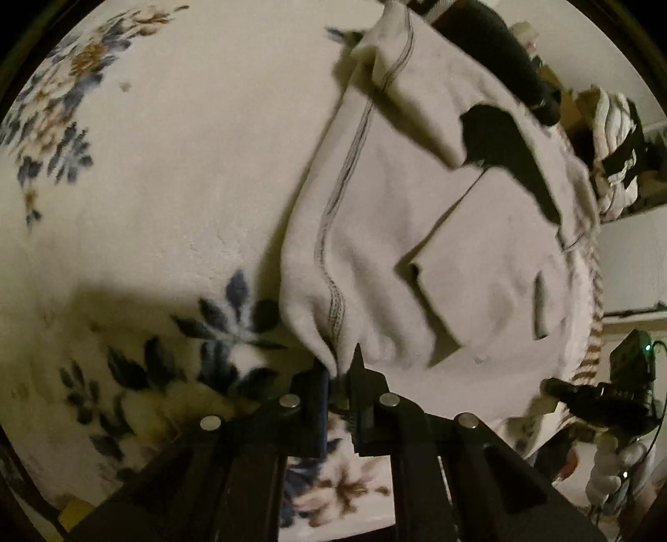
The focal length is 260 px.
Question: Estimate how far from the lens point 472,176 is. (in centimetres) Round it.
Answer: 13 cm.

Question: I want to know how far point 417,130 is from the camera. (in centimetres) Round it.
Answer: 12 cm.

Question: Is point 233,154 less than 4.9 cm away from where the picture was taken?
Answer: No.

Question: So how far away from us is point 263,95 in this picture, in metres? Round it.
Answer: 0.11 m.

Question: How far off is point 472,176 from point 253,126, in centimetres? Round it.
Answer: 13 cm.

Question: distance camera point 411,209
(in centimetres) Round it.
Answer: 12 cm.

